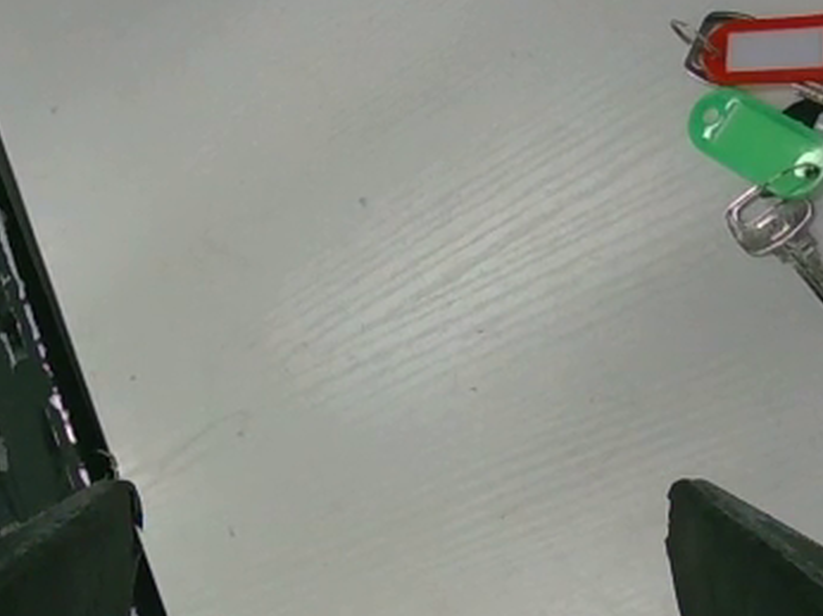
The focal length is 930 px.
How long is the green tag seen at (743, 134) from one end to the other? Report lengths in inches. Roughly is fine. Approximately 2 in
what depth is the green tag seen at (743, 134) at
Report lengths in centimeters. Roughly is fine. Approximately 30 cm
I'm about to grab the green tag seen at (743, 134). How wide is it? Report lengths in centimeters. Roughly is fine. Approximately 2 cm
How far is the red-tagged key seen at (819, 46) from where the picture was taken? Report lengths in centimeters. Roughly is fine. Approximately 29 cm
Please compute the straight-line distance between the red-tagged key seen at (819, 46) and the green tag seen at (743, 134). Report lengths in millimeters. Approximately 35 mm
